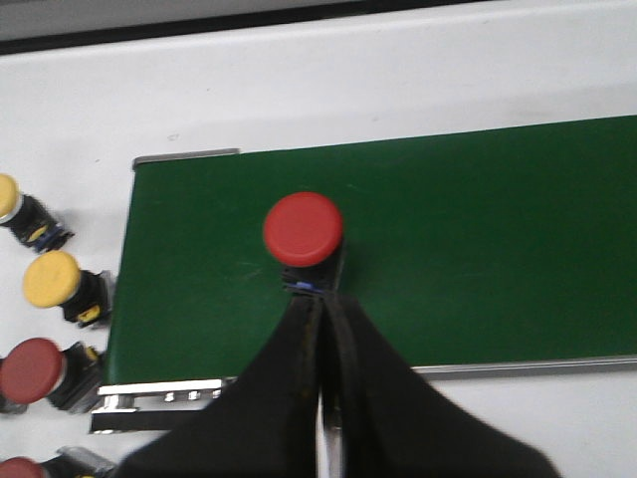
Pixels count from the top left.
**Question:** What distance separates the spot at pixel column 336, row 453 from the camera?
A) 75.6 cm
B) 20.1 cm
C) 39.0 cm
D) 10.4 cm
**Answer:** D

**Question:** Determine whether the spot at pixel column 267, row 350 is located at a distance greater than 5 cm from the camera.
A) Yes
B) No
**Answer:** A

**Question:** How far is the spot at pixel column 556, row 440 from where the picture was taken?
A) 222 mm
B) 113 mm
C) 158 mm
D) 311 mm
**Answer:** D

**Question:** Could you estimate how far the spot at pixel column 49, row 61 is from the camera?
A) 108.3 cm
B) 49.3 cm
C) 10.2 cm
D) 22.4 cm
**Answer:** B

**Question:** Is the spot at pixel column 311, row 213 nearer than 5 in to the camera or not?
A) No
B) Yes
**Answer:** A

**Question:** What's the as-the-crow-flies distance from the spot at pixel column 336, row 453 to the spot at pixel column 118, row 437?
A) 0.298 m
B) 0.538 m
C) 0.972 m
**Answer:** A

